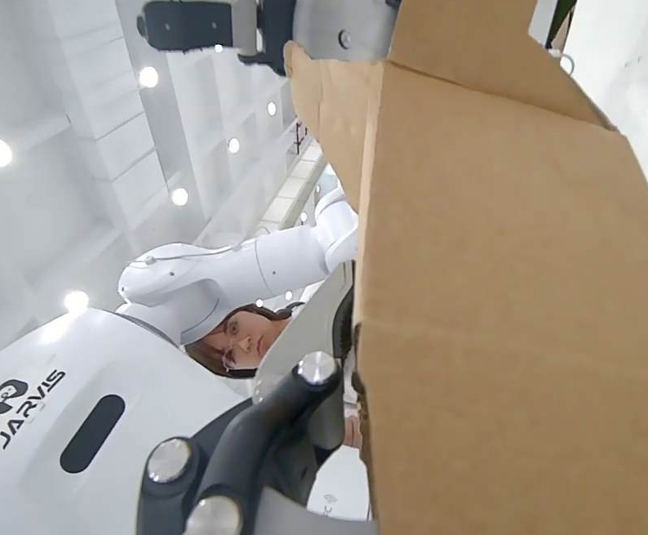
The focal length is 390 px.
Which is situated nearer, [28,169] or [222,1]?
[222,1]

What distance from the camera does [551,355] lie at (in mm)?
60

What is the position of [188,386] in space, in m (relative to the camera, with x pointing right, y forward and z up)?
(-0.138, 0.422, -0.122)

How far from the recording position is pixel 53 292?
4190 mm

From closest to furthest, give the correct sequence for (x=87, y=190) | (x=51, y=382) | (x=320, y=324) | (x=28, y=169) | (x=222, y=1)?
(x=320, y=324) < (x=222, y=1) < (x=51, y=382) < (x=28, y=169) < (x=87, y=190)

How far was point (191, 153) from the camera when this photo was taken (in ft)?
17.148

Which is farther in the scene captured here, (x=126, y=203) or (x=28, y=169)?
(x=126, y=203)

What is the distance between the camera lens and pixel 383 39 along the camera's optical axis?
170 millimetres

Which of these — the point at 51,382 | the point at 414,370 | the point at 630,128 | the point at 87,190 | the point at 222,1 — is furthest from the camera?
the point at 87,190

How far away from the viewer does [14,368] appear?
14.91 inches

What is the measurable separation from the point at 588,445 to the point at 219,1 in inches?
8.21

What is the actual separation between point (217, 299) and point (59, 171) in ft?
15.275

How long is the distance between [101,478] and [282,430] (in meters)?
0.349

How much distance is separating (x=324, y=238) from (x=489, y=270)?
1.442ft

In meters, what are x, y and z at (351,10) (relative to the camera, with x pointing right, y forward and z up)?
(0.012, 0.174, 0.119)

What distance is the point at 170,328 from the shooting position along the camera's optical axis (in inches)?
21.21

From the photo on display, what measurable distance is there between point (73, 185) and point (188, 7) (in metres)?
5.070

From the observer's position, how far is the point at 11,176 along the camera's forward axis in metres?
3.886

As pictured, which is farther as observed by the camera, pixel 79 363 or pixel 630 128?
pixel 79 363

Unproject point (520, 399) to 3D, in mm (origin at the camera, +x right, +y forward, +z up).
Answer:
(30, 57, -21)

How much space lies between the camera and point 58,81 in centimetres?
411.1

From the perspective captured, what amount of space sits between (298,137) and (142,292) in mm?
7265

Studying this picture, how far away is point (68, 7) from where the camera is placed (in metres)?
3.923
